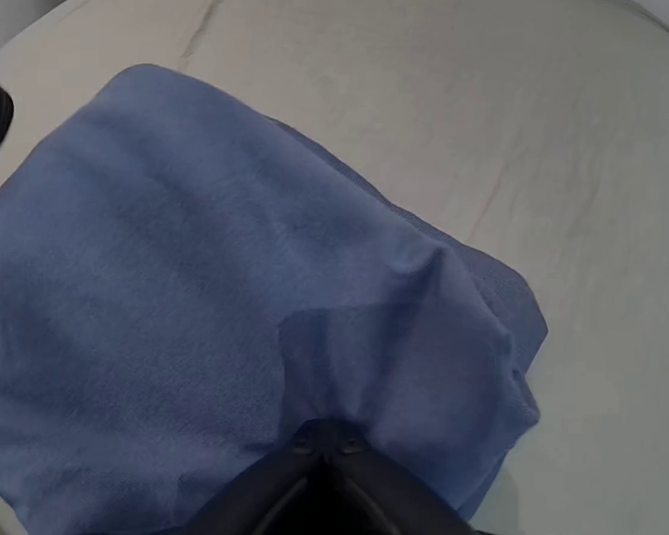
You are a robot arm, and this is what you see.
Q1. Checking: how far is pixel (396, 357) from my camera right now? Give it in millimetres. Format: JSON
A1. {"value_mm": 116}

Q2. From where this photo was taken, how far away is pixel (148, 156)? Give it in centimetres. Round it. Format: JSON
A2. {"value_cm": 13}

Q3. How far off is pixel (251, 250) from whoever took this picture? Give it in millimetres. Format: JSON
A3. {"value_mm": 128}

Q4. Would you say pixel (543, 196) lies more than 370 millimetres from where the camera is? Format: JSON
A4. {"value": false}

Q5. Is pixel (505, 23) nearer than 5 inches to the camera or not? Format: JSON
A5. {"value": false}

